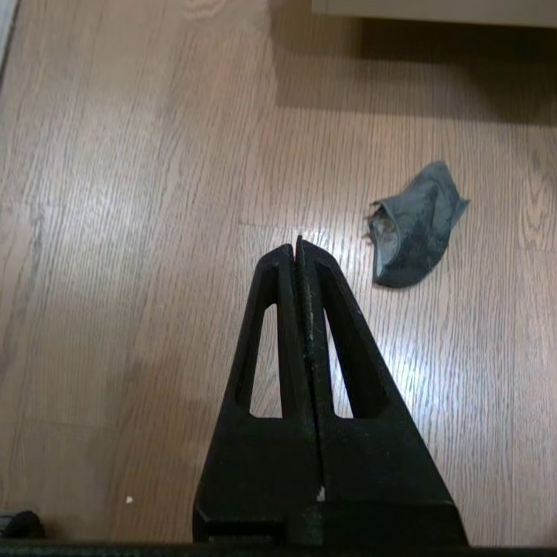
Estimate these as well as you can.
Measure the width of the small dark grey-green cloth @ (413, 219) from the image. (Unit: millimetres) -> ~141 millimetres
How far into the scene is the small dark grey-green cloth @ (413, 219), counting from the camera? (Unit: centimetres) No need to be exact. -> ~62 centimetres
